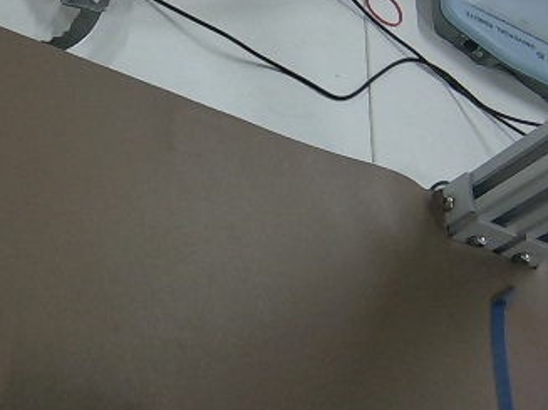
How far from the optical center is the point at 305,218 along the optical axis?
1.399 ft

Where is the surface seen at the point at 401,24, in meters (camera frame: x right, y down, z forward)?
(0.118, -0.169, 0.733)

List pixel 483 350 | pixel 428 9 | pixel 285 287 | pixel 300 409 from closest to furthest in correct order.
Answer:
1. pixel 300 409
2. pixel 285 287
3. pixel 483 350
4. pixel 428 9

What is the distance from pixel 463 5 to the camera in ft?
2.450

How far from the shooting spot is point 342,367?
1.308 feet

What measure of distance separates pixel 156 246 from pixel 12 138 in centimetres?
8.4

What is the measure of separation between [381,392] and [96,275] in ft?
0.516

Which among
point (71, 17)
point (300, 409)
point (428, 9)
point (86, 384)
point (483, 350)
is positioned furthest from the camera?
point (428, 9)

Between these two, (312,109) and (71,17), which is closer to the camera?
(71,17)

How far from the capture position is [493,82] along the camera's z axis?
30.17 inches

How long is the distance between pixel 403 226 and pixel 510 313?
0.084 metres

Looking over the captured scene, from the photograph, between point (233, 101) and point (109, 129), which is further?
point (233, 101)

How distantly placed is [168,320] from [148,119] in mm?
106

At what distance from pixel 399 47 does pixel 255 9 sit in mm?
156

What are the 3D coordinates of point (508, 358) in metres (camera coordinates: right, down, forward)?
(0.130, 0.086, 0.469)

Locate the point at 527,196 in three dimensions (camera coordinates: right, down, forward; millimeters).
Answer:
(138, -6, 452)

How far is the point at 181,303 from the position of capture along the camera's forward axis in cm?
36.0

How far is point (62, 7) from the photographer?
510mm

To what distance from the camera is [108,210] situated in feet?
1.176

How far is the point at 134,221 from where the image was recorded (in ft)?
1.195

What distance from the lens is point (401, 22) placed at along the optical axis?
0.734 meters

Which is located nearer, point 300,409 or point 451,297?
point 300,409

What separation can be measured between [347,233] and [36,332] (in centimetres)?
18.9
